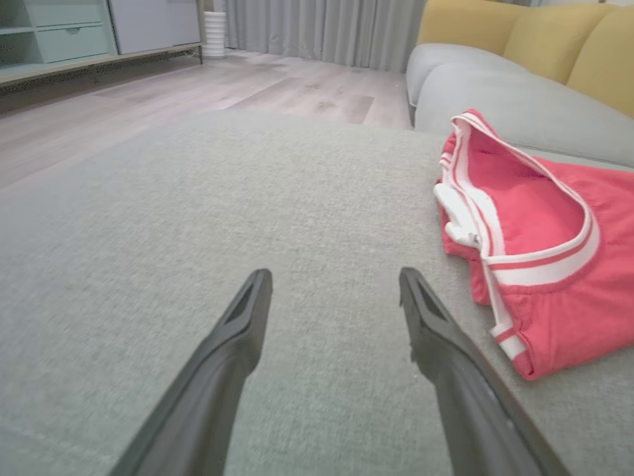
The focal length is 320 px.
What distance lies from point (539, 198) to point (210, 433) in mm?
255

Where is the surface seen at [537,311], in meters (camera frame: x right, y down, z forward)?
(0.114, 0.038, 0.159)

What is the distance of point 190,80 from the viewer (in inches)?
88.60

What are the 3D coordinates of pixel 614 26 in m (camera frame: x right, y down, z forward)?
(1.090, -0.782, 1.104)

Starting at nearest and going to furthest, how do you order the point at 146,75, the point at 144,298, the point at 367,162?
the point at 144,298
the point at 367,162
the point at 146,75

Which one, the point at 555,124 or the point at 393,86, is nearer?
the point at 555,124

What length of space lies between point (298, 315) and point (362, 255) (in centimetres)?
6.1

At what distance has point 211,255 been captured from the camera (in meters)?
0.209

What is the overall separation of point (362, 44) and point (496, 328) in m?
3.737

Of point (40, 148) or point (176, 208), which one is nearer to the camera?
point (176, 208)

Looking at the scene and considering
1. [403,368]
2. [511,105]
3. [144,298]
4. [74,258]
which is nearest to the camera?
[403,368]

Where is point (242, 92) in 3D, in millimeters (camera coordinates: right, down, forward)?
(-467, -911, 2081)

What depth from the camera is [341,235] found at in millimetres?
226

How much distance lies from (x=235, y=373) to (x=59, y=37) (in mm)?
2162

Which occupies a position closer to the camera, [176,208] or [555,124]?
[176,208]

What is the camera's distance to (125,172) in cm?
29.8

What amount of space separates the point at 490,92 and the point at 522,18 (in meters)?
1.896

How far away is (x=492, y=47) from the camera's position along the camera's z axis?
2319 mm

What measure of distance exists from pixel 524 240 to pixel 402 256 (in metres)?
0.077

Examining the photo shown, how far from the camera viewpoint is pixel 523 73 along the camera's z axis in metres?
1.250

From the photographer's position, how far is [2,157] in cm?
111.1

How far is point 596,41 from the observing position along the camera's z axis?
1.200m

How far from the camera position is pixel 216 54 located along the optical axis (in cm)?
298.6
